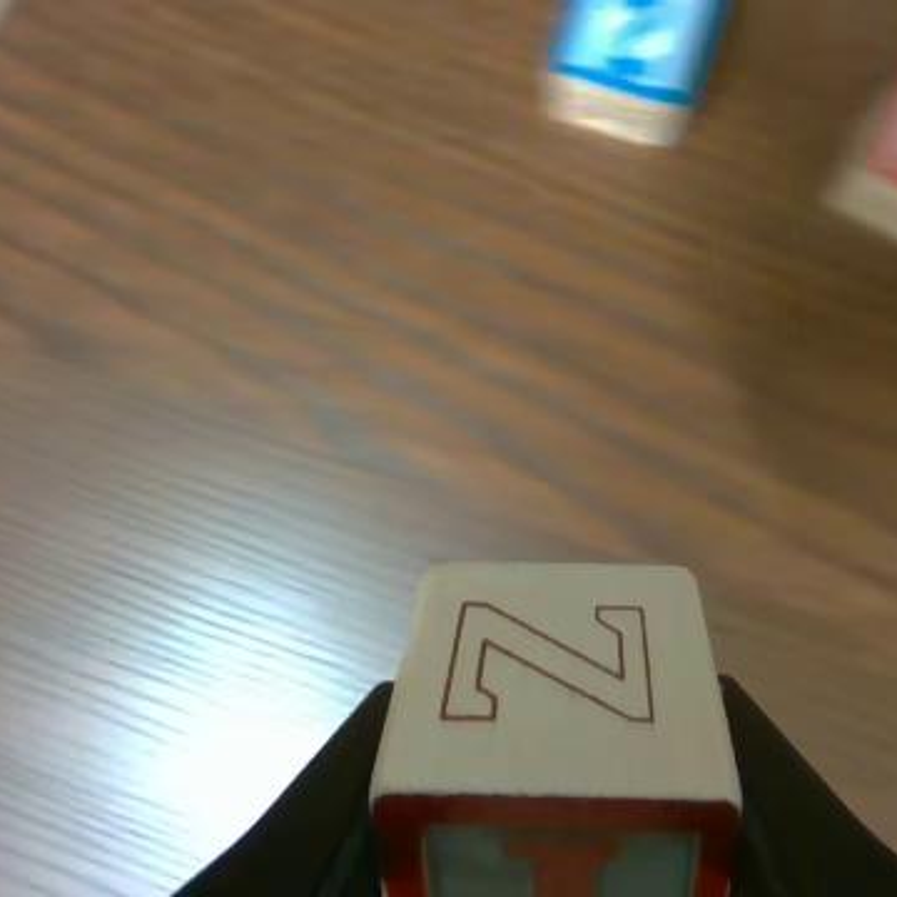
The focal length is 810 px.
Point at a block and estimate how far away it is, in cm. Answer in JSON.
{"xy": [556, 793], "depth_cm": 6.6}
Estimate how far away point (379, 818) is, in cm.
6.8
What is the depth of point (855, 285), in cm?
21.2
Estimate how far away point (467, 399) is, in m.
0.216
